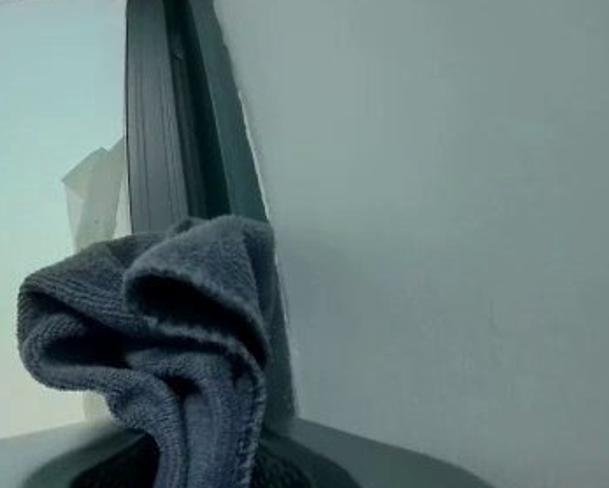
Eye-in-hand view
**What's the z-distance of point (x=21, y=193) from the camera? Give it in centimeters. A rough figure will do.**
19

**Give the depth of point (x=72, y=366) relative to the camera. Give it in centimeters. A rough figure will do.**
6

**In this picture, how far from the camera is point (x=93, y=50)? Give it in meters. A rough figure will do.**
0.26

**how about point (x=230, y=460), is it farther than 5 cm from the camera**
Yes.

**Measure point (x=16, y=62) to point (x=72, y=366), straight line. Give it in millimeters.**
449

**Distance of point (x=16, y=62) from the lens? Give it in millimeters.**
191

